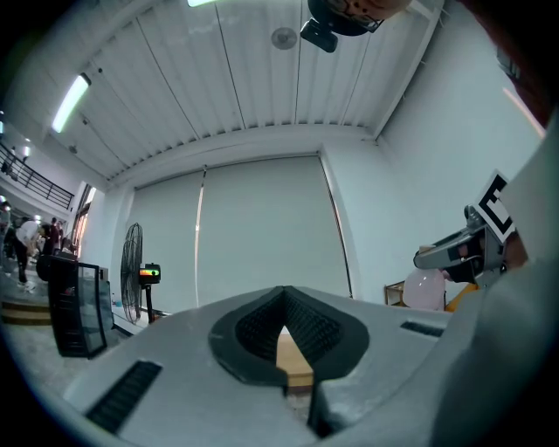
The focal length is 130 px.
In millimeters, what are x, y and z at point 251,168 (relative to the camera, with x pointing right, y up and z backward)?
(-442, 786, -1817)

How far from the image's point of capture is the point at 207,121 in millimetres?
1447

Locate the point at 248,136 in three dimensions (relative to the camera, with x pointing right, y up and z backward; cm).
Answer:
(-46.3, 120.0, -163.7)

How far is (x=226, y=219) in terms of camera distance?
1.565m

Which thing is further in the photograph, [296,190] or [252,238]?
[296,190]

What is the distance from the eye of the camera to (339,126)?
1.725 m

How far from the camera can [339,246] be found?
145.2 cm

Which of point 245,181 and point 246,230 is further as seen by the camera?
point 245,181

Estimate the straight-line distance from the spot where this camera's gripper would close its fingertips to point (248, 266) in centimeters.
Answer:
139.9

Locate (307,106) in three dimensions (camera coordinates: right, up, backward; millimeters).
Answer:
(348, 1584, -1443)

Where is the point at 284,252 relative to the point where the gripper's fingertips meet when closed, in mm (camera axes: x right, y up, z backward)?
(23, -288, -1324)

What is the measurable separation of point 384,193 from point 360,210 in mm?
529

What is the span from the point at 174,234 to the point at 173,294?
0.799 metres

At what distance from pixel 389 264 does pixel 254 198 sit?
1.765m

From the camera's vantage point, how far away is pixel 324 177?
1.758 m

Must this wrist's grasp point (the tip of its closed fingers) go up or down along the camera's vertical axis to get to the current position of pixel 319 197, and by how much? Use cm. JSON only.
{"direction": "up", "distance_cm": 36.6}

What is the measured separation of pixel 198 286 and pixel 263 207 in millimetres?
1237

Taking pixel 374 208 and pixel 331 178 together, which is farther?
pixel 331 178

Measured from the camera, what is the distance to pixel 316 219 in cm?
155.7

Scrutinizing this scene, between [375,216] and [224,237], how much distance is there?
5.845 feet

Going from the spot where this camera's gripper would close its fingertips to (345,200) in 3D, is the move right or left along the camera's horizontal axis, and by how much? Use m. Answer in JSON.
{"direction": "right", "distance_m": 0.720}

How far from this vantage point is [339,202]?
1.505m

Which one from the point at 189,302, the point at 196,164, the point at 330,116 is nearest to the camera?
the point at 189,302

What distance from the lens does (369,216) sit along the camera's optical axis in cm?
134.9

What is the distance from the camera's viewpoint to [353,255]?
1280 mm

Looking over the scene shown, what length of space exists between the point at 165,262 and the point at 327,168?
2.561m

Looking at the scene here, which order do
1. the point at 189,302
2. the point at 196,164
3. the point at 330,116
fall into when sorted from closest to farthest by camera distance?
1. the point at 189,302
2. the point at 330,116
3. the point at 196,164
